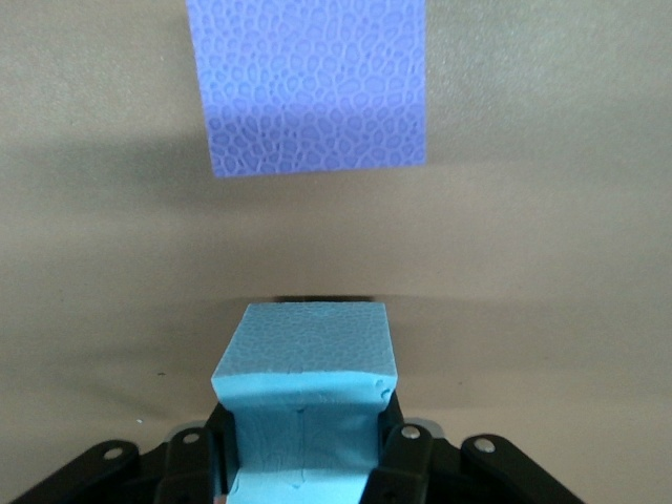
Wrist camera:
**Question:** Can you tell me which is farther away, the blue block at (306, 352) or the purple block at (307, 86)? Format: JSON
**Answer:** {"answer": "blue block"}

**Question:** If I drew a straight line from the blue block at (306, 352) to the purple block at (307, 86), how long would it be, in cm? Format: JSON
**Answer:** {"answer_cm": 8.4}

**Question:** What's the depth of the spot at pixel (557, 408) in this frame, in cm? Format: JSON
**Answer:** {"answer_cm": 20.3}

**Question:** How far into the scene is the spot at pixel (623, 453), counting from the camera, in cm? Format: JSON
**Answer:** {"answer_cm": 21.0}

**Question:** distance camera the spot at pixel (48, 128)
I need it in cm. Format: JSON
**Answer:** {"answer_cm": 16.6}

